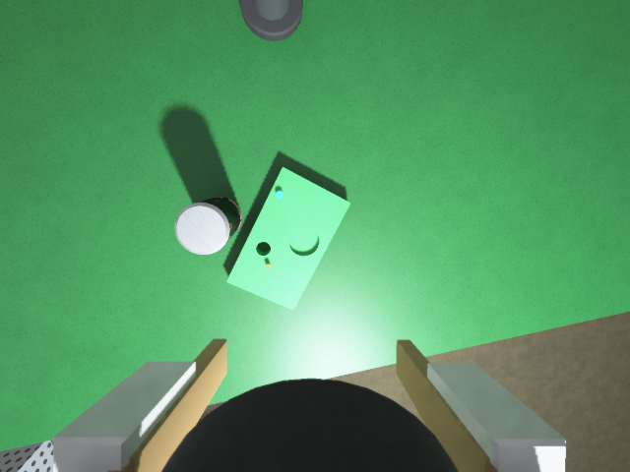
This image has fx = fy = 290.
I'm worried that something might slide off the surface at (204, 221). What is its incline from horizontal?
0 deg

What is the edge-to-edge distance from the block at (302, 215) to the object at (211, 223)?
20mm

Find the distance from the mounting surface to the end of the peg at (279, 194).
7mm

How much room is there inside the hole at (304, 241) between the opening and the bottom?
7mm

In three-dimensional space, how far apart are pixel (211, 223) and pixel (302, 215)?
155mm

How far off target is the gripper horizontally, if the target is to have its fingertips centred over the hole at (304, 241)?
29mm

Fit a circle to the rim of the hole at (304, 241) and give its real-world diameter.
50mm

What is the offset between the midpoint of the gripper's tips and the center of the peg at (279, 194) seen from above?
61mm

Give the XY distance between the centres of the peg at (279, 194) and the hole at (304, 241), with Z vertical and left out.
86mm

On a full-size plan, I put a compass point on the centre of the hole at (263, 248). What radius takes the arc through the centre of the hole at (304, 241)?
67mm

